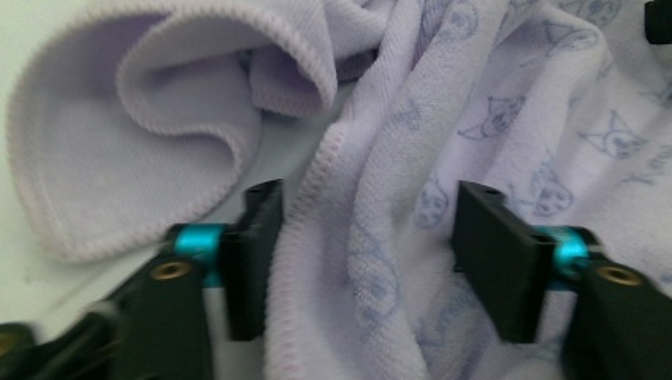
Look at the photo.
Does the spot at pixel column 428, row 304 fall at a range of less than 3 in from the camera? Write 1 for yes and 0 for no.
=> 0
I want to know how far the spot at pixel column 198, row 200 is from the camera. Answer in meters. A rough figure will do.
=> Around 0.11 m.
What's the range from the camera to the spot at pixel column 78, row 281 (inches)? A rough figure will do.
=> Around 4 in.
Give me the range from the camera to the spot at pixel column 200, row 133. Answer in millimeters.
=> Around 127 mm.
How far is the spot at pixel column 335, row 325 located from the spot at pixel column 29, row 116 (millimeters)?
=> Around 105 mm.
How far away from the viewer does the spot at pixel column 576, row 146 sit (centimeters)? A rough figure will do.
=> Around 14 cm.
